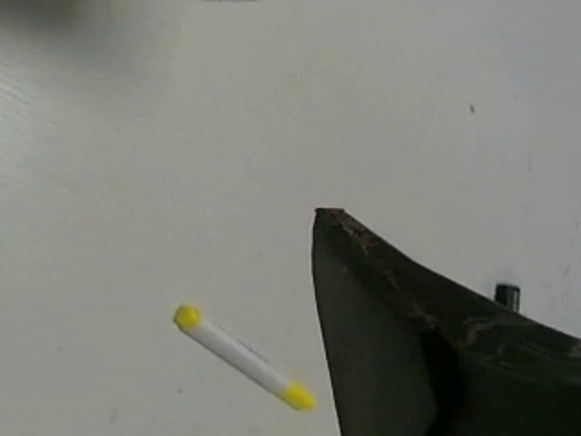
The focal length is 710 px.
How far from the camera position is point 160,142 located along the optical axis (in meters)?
0.360

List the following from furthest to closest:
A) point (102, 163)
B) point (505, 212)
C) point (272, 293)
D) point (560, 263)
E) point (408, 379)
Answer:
point (560, 263) → point (505, 212) → point (272, 293) → point (102, 163) → point (408, 379)

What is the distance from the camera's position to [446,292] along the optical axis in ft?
0.335

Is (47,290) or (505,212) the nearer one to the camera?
(47,290)

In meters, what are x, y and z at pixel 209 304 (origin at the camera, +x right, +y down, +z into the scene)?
(-0.045, 0.047, 0.394)

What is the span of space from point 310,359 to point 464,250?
0.620 ft

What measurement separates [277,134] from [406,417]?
0.340 meters

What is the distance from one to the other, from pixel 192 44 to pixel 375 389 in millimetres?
295

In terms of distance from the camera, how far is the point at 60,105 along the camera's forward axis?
31.5 cm

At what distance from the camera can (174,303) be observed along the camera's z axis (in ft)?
1.234

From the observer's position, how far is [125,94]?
34.2 centimetres

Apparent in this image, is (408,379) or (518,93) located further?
(518,93)

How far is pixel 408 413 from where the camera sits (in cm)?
9.3

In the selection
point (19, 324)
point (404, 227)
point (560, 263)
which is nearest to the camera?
point (19, 324)

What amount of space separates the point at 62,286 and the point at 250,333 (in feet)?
0.426

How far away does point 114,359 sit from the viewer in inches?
13.80

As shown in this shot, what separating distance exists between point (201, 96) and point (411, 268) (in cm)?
28.4

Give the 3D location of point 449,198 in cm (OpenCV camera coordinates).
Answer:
(11.9, -1.6, 56.9)

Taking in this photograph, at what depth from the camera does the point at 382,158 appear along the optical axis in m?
0.504

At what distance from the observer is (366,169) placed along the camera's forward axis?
1.608 feet

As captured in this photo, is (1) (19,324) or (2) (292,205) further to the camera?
(2) (292,205)

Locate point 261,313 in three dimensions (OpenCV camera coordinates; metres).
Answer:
(-0.018, 0.055, 0.425)

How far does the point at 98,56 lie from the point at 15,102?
5.0 centimetres
